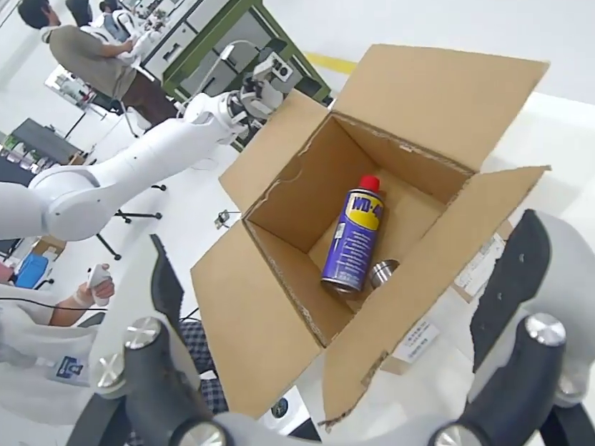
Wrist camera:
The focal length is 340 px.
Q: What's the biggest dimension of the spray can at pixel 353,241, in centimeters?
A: 19.8
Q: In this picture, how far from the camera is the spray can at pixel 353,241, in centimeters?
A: 52.8
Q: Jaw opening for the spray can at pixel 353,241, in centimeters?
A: 6.7
